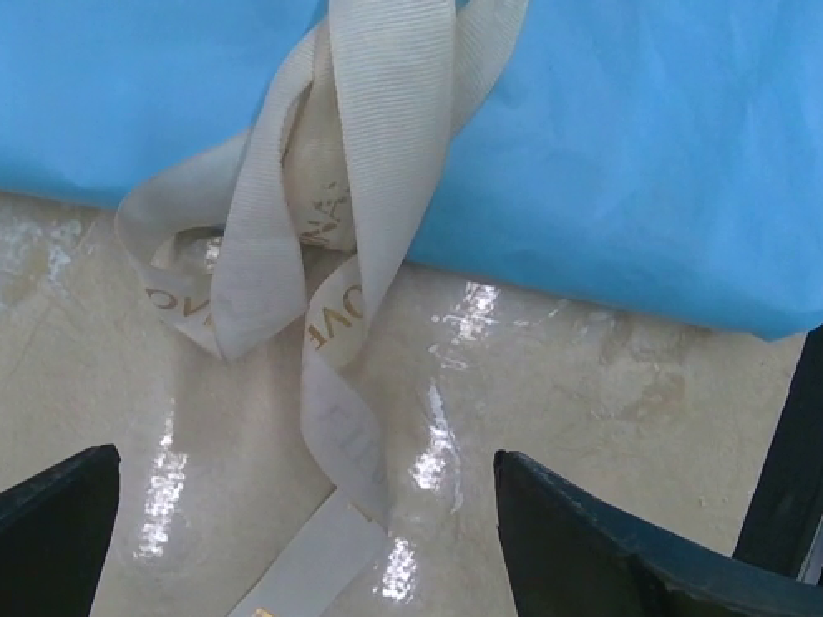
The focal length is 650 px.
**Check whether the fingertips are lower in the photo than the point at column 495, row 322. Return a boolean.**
True

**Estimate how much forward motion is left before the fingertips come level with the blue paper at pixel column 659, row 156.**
2.4 in

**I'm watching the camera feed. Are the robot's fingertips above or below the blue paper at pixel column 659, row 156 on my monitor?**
Below

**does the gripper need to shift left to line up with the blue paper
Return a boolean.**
False

